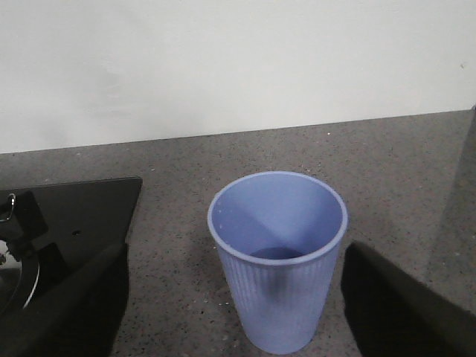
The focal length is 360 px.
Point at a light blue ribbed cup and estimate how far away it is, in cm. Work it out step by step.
Location: (278, 222)
Endpoints: (244, 332), (290, 172)
Span in the image = sqrt((290 - 244)^2 + (332 - 172)^2) = 166 px
Real span: about 11.5 cm
Depth = focal length * real span / span in the image = 360 * 11.5 / 166 = 24.9 cm
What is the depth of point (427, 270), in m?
0.30
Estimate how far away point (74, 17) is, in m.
0.43
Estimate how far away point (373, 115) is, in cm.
53.1
